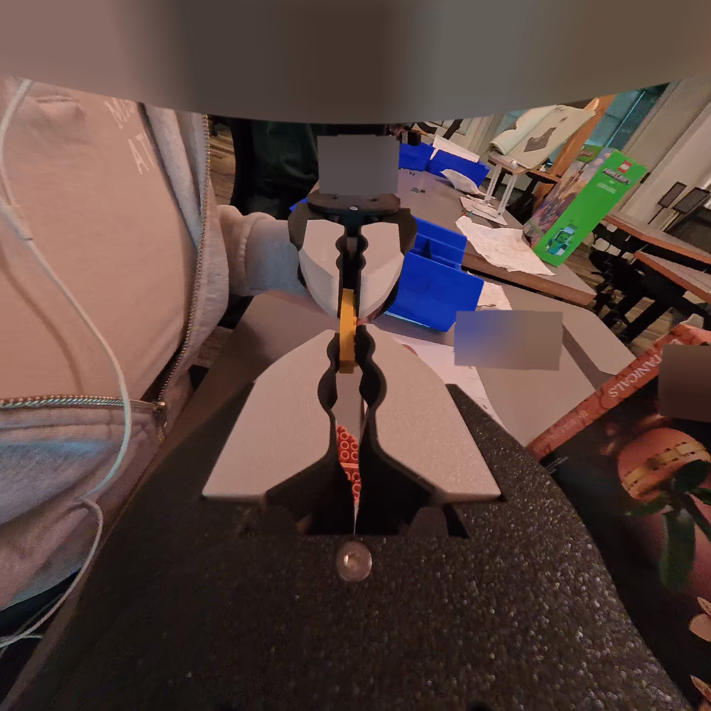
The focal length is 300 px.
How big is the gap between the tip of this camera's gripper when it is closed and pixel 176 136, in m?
0.167

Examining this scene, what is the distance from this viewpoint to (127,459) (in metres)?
0.199

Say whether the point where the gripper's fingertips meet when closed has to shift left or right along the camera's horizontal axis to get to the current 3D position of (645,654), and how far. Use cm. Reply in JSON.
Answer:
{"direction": "right", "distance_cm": 4.4}

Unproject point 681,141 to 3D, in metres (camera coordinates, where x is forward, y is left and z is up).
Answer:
(4.063, -4.446, 2.913)

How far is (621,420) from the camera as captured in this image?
0.257 m

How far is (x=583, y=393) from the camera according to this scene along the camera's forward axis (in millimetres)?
473

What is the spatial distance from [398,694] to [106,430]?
0.170 metres

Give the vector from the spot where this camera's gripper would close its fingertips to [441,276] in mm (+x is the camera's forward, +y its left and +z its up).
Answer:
(268, -120, 98)

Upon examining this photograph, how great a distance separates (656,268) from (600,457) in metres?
2.052

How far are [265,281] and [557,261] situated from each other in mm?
835

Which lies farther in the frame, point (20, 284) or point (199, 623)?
point (20, 284)

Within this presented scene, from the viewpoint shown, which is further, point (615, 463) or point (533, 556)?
point (615, 463)

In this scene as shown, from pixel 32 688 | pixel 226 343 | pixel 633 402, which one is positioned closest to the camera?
pixel 32 688

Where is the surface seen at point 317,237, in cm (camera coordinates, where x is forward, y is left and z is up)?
(19.1, 2.5, 7.5)

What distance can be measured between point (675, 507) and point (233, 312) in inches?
19.10

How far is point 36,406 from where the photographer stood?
114 mm

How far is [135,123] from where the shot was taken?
0.539 ft

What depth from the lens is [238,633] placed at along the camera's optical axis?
0.042m

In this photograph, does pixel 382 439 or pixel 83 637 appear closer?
pixel 83 637

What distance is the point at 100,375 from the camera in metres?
0.143

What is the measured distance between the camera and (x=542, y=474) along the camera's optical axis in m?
0.068

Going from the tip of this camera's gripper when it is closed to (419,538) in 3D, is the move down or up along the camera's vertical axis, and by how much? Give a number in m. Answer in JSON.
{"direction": "down", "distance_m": 0.044}

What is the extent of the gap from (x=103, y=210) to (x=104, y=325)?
0.180 ft

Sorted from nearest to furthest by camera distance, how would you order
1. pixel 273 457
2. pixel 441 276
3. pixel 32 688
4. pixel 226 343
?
pixel 32 688
pixel 273 457
pixel 226 343
pixel 441 276

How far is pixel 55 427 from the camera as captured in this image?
122mm

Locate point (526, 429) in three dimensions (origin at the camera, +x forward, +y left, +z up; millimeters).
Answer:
(377, -216, -94)

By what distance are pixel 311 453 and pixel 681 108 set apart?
7.221m
